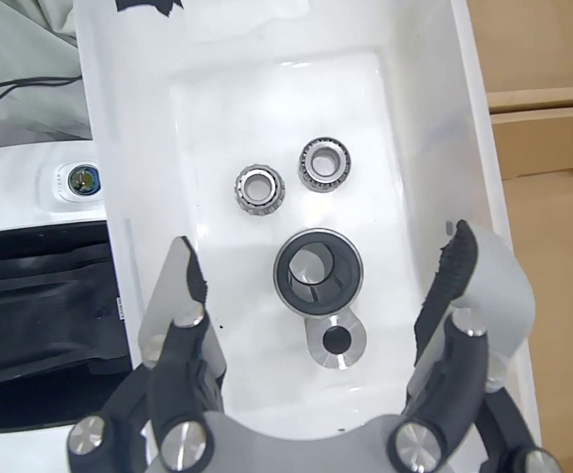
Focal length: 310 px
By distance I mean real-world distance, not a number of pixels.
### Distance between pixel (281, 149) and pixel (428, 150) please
approximately 10.9cm

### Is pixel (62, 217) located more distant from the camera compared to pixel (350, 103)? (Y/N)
Y

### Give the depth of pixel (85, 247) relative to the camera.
approximately 58.2cm

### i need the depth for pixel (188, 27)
approximately 19.5cm

